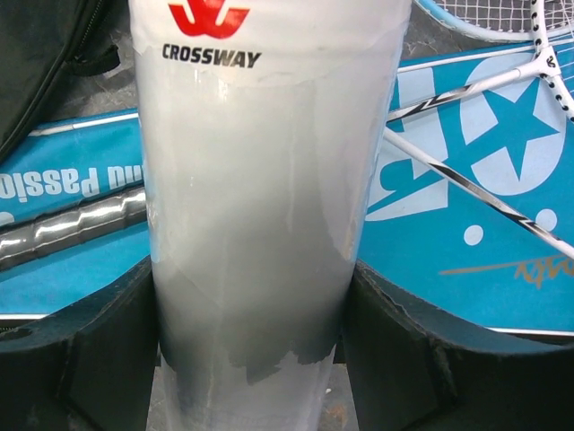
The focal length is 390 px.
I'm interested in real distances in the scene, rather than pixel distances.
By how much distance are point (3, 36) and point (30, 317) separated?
0.161 m

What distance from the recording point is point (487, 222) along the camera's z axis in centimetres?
30.0

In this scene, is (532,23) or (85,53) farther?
(532,23)

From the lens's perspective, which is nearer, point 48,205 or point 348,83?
point 348,83

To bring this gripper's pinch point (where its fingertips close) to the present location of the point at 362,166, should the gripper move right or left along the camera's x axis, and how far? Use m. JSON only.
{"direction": "right", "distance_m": 0.031}

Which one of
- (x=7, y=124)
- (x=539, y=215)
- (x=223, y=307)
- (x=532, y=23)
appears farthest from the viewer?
(x=539, y=215)

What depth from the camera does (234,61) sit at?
6.8cm

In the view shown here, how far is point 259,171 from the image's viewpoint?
0.078m

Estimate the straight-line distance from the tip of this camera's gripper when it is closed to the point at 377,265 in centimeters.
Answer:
15.6

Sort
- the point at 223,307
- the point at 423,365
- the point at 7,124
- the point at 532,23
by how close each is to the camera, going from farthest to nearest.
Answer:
the point at 532,23
the point at 7,124
the point at 223,307
the point at 423,365

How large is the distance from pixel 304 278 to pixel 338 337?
0.040 metres

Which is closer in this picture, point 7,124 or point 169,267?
point 169,267

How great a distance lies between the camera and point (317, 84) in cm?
7.2

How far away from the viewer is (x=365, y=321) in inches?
4.26

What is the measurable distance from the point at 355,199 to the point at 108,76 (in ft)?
0.695

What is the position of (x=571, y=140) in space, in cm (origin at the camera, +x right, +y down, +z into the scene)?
(21.4, -5.7, 30.9)

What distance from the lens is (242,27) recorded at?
6.5cm

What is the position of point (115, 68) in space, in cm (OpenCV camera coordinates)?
(-10.9, -9.3, 23.8)

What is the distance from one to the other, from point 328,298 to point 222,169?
49 millimetres

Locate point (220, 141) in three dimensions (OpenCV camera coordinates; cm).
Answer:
(-1.3, -1.5, 7.5)

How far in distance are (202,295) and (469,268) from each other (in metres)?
0.259

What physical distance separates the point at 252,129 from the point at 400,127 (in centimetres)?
21.6

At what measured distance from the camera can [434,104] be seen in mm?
265

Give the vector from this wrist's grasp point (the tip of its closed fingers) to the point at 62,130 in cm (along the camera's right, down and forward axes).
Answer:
(-12.0, -6.8, 7.1)

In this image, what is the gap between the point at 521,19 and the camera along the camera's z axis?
0.958 feet

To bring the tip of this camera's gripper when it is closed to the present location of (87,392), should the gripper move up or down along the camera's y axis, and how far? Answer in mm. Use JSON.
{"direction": "down", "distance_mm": 18}

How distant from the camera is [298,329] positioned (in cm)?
10.4
